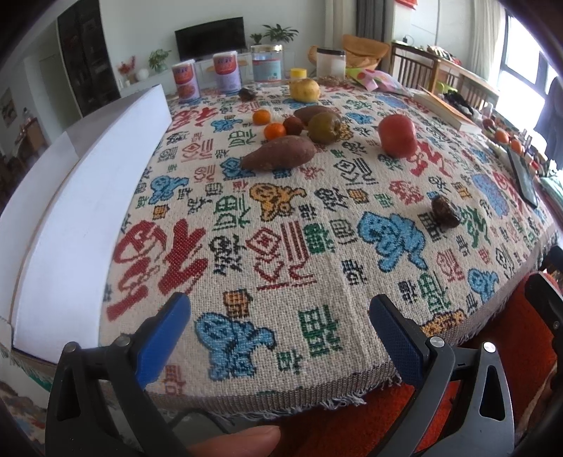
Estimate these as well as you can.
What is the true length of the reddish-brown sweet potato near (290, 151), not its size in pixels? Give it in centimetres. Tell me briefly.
Somewhere around 9.1 centimeters.

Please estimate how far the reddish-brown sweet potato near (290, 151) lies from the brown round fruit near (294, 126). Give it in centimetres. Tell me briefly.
It comes to 9.0 centimeters.

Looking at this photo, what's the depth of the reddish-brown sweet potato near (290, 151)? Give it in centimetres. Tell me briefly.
23.6 centimeters.

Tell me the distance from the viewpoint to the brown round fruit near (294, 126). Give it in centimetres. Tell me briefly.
Around 29.6 centimeters.

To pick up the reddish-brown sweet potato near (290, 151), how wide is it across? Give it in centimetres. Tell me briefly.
It measures about 3.6 centimeters.

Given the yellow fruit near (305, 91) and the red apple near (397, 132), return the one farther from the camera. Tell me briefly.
The yellow fruit sits farther back.

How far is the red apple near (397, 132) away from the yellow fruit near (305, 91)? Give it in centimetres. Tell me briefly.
It's about 23.4 centimeters.

